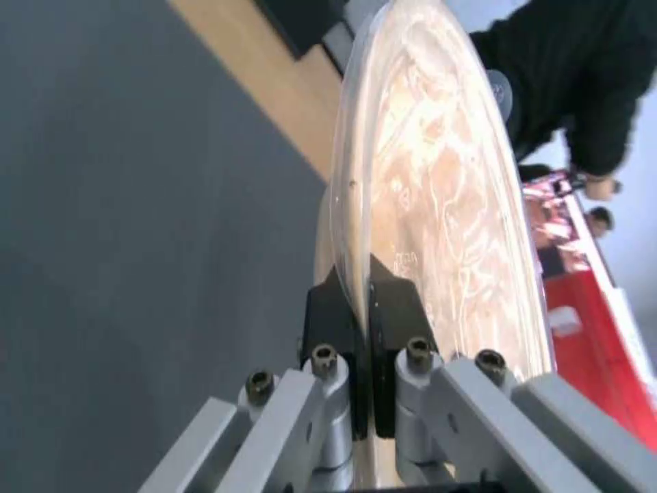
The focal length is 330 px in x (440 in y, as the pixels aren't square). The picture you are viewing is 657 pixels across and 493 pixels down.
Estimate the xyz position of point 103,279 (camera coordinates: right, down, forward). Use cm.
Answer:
(-13.1, 1.1, 19.2)

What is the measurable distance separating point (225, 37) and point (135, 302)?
258 mm

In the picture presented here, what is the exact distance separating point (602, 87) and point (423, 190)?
1003 mm

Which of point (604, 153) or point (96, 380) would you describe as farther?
point (604, 153)

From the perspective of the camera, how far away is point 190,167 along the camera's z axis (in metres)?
0.269

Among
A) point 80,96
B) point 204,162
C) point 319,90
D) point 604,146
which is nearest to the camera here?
point 80,96

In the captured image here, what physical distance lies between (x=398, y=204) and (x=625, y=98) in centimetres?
103.1

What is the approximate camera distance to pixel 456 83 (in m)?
0.192

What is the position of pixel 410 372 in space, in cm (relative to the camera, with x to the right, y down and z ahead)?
(2.2, 2.5, 9.5)

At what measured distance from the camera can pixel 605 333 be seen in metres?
0.390

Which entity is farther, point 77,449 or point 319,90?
point 319,90

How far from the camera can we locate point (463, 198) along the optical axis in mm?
201

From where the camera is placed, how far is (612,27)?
865mm

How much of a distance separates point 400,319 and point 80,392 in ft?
0.543

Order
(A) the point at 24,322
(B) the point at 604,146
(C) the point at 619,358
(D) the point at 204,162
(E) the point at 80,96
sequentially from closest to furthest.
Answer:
(A) the point at 24,322 → (E) the point at 80,96 → (D) the point at 204,162 → (C) the point at 619,358 → (B) the point at 604,146

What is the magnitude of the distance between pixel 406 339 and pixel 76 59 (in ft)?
0.817

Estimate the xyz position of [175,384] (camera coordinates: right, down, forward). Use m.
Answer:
(-0.097, 0.061, 0.209)

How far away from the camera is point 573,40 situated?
35.76 inches

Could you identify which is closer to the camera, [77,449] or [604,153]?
[77,449]

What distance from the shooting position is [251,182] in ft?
1.075

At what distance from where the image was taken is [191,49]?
1.023 feet

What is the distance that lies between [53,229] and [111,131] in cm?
6.7

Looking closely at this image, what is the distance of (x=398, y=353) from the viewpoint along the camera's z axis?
9.9 centimetres
